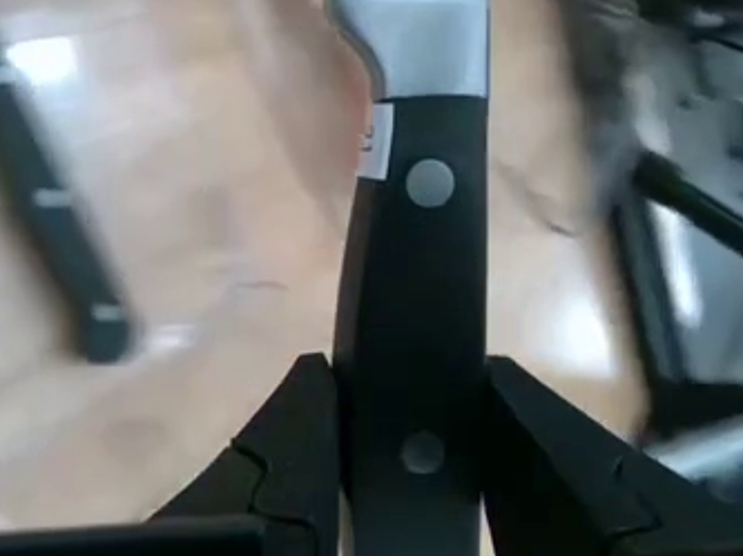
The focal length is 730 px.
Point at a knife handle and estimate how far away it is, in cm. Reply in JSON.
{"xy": [41, 197], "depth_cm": 23.0}
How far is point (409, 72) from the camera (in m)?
0.086
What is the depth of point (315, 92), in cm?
33.4
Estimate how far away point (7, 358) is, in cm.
22.2
